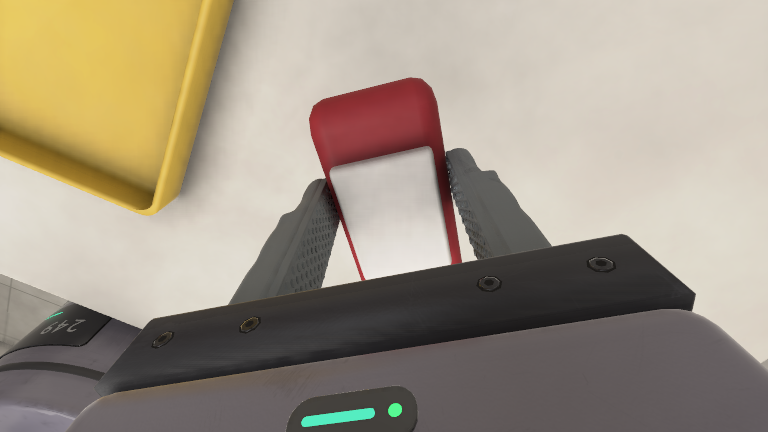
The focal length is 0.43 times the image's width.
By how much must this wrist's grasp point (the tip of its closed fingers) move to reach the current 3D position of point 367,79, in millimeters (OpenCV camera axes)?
(-19, -113, 144)

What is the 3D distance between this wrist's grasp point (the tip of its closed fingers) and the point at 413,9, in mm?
203

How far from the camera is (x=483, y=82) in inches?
12.93

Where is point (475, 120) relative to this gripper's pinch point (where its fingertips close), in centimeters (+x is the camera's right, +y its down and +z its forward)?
(8.8, -7.9, 16.0)

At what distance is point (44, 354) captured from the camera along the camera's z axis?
0.459 meters

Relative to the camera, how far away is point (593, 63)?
0.319 metres

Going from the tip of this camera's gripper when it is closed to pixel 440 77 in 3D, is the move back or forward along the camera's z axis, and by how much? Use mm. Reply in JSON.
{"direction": "forward", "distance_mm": 142}

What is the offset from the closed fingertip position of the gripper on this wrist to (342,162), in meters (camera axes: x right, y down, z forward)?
(-0.023, -0.008, -0.024)

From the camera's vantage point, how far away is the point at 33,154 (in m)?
0.337

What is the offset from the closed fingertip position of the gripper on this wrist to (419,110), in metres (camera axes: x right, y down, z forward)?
(0.012, -0.029, -0.036)

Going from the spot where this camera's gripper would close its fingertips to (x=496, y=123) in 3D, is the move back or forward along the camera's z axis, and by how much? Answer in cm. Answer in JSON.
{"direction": "forward", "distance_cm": 16.1}

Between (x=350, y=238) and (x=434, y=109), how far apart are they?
0.256ft

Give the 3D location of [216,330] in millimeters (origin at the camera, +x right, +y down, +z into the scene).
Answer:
(-36, 25, 75)

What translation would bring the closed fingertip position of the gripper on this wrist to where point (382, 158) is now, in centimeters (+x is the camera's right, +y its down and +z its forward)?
(-0.4, -0.9, -3.1)

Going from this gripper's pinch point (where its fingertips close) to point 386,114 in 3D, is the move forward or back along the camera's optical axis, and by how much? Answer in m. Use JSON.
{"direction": "back", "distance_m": 0.035}

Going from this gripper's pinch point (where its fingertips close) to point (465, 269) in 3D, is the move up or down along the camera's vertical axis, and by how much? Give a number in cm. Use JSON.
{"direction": "down", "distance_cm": 2.8}

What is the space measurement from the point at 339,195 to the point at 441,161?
5.1 centimetres

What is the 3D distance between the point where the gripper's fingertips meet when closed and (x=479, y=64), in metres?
0.203

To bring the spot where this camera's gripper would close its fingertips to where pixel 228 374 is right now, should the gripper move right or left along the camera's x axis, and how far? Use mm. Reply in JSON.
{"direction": "left", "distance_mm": 33}

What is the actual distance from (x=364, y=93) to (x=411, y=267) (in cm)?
8.9
